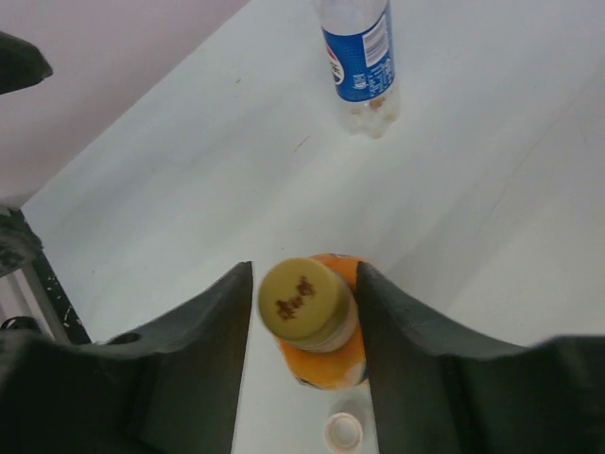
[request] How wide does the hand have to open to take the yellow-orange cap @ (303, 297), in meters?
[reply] approx. 0.031 meters
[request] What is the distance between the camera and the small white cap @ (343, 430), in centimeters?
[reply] approx. 29.8 centimeters
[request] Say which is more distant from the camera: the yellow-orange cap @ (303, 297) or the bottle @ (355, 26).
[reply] the bottle
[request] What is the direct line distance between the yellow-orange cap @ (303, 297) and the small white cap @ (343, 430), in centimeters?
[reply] approx. 22.5 centimeters
